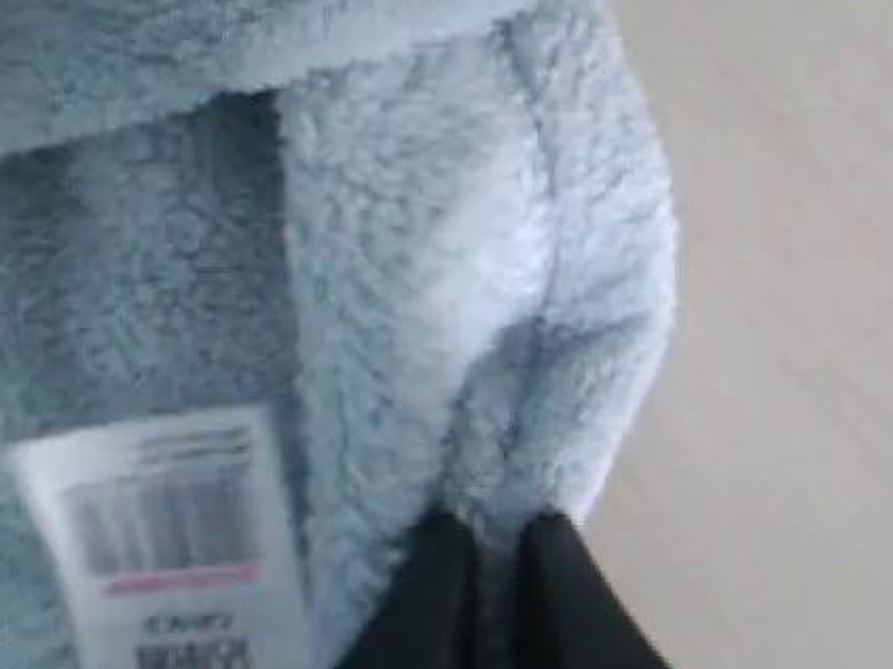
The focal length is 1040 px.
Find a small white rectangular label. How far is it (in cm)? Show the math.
Location: (176, 574)
Edges: (70, 621), (300, 570)
Size in the image = √((300 − 70)² + (621 − 570)²) = 236 px
Actual size ≈ 2.9 cm
Distance from the camera = focal length × actual size ÷ size in the image = 1040 × 2.9 ÷ 236 = 12.8 cm
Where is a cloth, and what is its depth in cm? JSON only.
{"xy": [544, 278], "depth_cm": 11.9}
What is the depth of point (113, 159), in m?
0.124
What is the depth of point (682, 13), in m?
0.133
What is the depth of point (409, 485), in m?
0.116
